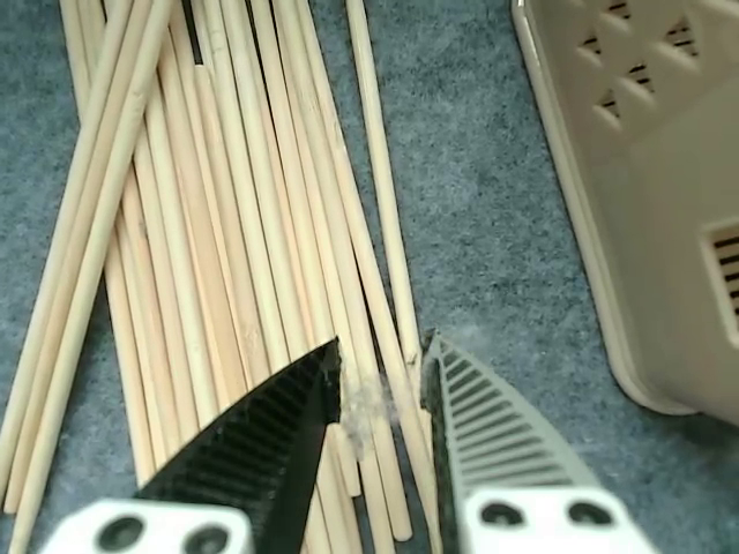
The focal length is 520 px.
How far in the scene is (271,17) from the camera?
0.502ft

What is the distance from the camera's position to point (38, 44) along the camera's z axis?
0.159m

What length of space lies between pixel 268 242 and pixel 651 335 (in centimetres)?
10.2

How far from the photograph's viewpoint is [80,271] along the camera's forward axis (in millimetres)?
146

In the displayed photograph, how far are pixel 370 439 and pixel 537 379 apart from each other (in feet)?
0.167

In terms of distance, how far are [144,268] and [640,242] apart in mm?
129

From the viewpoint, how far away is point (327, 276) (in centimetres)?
14.7

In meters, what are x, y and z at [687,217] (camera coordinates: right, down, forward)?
(0.067, -0.011, 0.108)

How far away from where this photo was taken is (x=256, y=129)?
14.7cm

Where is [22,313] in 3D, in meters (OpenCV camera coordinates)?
(-0.099, 0.012, 0.156)

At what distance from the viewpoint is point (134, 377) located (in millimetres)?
147

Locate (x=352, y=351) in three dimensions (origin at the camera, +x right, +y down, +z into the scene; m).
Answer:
(-0.002, 0.022, 0.146)

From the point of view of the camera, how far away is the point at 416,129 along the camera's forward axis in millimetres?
156

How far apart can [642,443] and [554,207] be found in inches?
2.83

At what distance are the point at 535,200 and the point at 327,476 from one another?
3.86 inches

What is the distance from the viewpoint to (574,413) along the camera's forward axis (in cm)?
15.1

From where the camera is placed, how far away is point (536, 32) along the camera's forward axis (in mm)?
152

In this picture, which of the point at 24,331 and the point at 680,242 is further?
the point at 24,331

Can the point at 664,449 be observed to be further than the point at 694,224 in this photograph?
Yes

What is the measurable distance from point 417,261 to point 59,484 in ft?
0.396

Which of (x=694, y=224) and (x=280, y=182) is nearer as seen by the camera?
(x=694, y=224)
